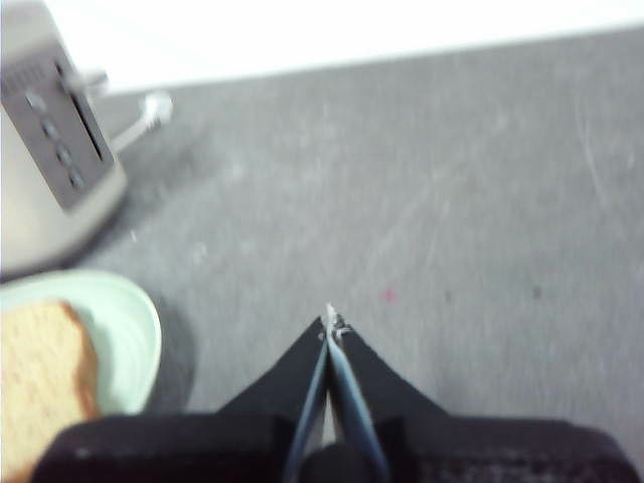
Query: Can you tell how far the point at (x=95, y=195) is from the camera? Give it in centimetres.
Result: 38.2 centimetres
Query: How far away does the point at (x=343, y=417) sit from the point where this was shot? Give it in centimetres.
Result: 10.1 centimetres
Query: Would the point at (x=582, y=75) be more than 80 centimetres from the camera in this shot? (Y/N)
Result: N
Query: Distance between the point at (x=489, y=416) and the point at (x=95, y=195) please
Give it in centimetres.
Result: 34.1 centimetres
